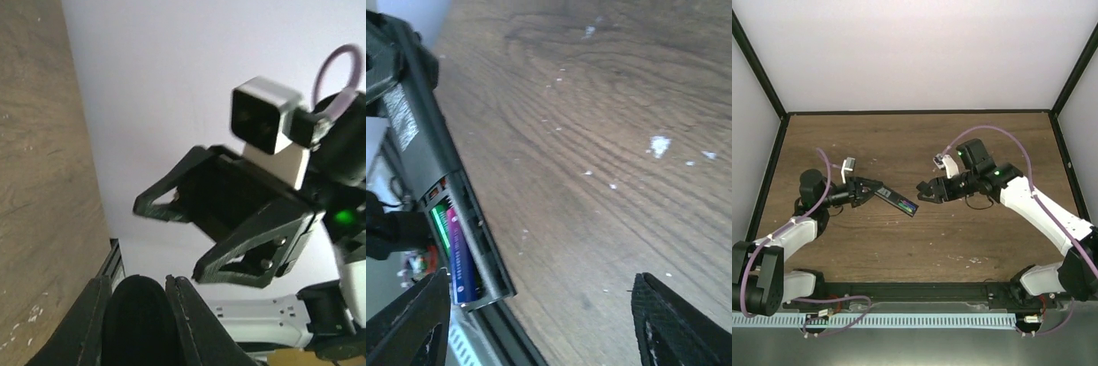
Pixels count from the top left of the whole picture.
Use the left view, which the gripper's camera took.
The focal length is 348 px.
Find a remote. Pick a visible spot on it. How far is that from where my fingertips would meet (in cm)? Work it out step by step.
Where the fingertips would meet: at (138, 298), depth ~ 9.5 cm
Remote: at (137, 332), depth ~ 6.6 cm
Ahead = object depth - fingertip depth = 6.6 - 9.5 = -2.9 cm
Right of the fingertips ~ 0.0 cm
Down from the fingertips ~ -0.4 cm
Total distance = sqrt(ahead**2 + right**2 + down**2) = sqrt((-2.9)**2 + 0.0**2 + (-0.4)**2) = 2.9 cm
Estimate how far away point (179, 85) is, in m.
0.77
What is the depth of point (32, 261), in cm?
43.8
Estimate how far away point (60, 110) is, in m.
0.62
